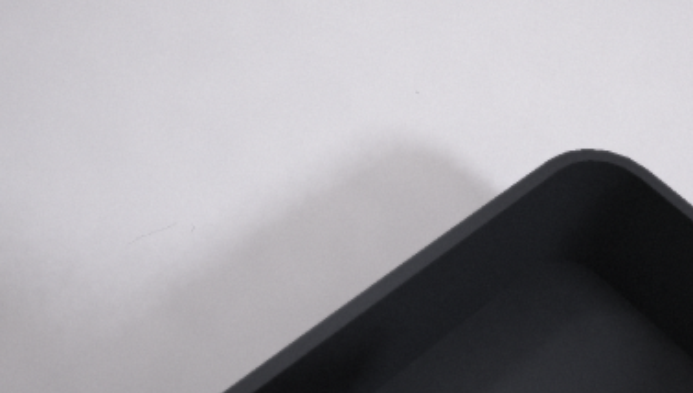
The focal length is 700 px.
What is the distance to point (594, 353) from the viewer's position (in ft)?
0.788

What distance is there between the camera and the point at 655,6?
1.229ft

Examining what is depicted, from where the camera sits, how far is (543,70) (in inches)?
13.38

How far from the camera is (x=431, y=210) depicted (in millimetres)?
289

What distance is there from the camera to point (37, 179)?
1.029ft
